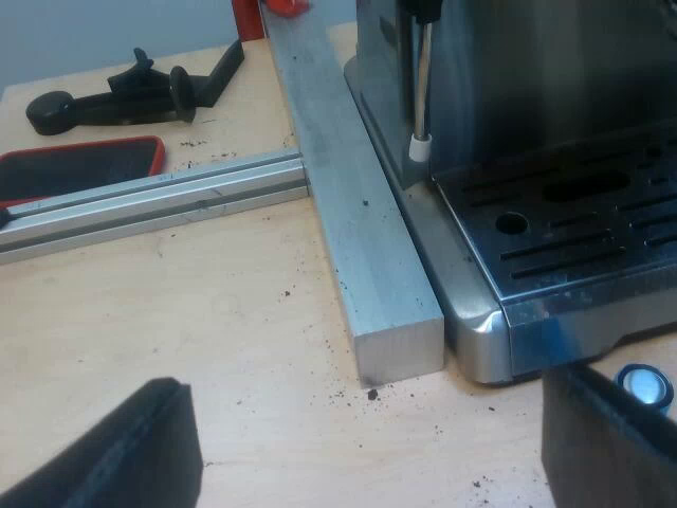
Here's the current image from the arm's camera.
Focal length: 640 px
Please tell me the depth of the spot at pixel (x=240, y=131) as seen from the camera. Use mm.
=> Roughly 572 mm from the viewpoint.
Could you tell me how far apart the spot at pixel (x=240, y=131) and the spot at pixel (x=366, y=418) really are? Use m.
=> approx 0.312 m
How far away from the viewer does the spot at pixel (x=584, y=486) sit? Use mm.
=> Approximately 101 mm.
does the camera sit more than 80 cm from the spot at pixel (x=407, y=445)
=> No.
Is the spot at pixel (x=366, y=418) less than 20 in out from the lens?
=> Yes.
